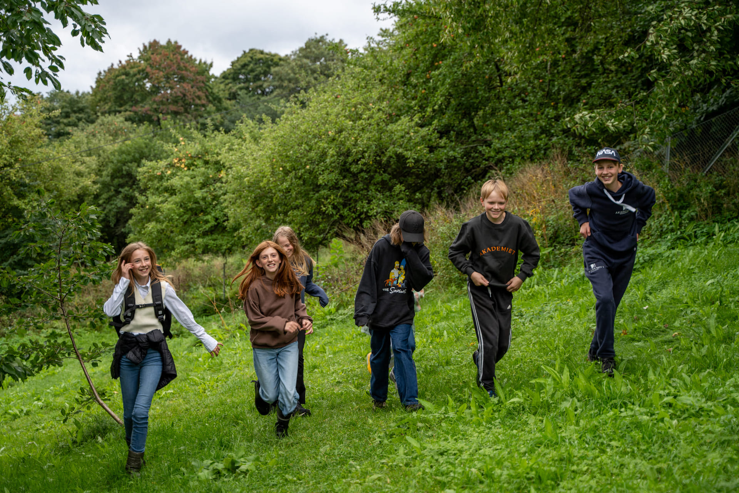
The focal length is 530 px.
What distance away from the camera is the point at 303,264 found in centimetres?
601

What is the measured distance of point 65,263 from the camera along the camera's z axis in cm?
588

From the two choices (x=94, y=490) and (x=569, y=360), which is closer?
(x=94, y=490)

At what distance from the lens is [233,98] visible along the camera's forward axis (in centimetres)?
5294

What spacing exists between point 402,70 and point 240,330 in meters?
10.9

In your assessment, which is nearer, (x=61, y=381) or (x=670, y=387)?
(x=670, y=387)

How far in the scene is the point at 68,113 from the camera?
47.8 metres

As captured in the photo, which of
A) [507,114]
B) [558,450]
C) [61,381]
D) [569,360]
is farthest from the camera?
[507,114]

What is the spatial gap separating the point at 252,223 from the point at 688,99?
14.2 metres

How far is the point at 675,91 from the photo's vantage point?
843 cm

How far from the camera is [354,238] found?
15609mm

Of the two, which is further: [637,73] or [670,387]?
[637,73]

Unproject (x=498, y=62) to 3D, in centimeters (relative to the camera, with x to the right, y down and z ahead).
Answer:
(415, -591, 1712)

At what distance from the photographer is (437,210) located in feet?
45.1

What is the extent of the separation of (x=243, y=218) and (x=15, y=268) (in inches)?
451

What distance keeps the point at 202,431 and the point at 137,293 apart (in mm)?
1730

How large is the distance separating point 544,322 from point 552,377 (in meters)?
2.55

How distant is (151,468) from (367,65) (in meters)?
17.5

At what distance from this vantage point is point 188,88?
45.6m

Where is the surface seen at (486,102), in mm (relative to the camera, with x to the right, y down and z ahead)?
(3917, -4833, 17859)

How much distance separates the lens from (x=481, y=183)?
16781 mm

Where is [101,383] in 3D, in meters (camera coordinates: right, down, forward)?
(-5.34, 2.72, 10.63)

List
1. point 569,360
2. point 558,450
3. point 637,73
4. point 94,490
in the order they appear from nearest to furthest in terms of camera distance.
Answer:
point 558,450, point 94,490, point 569,360, point 637,73
